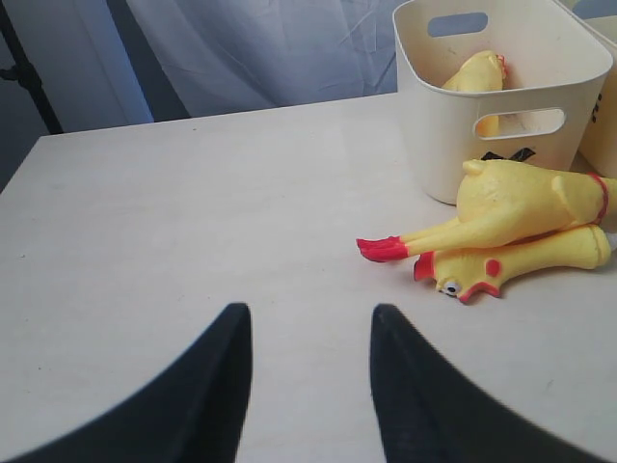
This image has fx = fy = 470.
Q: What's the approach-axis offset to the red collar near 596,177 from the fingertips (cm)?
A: about 31.7 cm
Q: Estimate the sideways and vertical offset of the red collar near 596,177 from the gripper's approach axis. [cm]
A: right: 26.1 cm; down: 5.4 cm
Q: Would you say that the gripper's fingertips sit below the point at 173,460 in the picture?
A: no
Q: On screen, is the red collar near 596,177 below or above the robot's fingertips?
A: above
